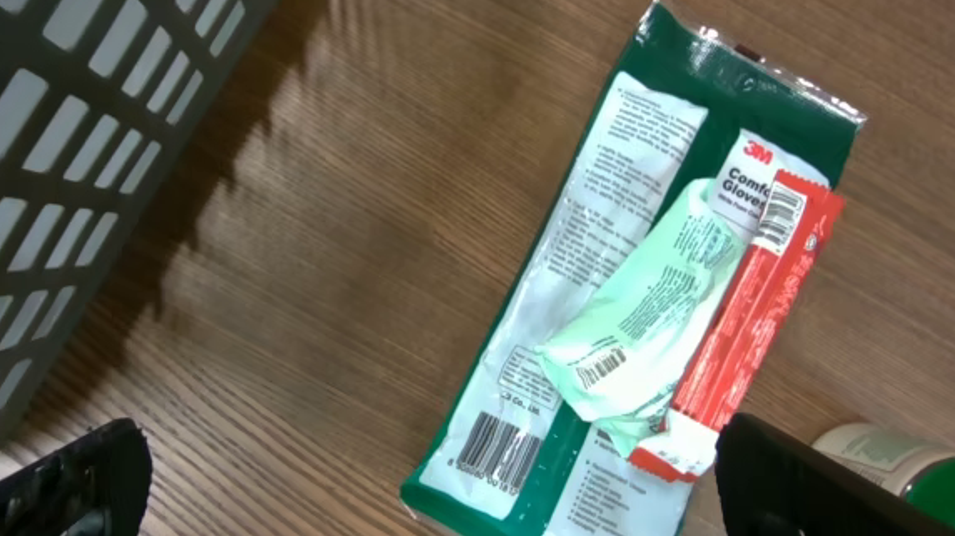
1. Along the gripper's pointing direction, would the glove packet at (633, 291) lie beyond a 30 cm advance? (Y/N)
N
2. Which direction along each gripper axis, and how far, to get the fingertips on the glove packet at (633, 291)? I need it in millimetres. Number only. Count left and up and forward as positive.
-94, -55, 153
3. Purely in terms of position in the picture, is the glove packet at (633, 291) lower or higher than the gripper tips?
higher
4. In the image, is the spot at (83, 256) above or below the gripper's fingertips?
above
